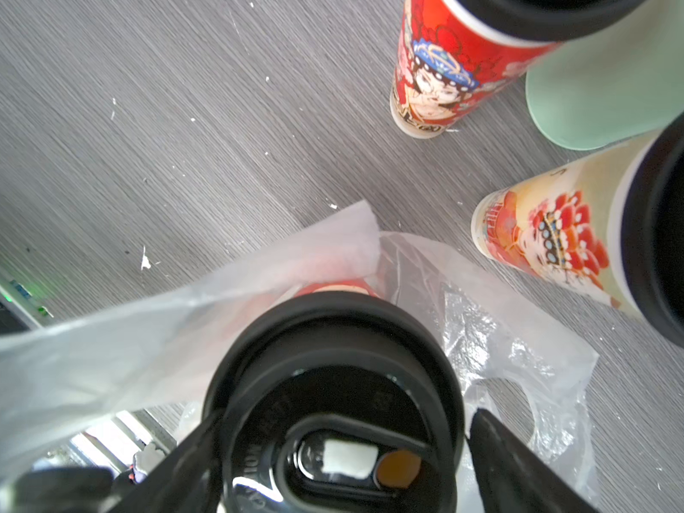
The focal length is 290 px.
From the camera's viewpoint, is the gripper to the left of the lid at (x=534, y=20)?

yes

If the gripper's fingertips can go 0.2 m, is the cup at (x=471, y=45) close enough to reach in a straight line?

yes

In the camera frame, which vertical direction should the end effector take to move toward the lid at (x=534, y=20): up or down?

up

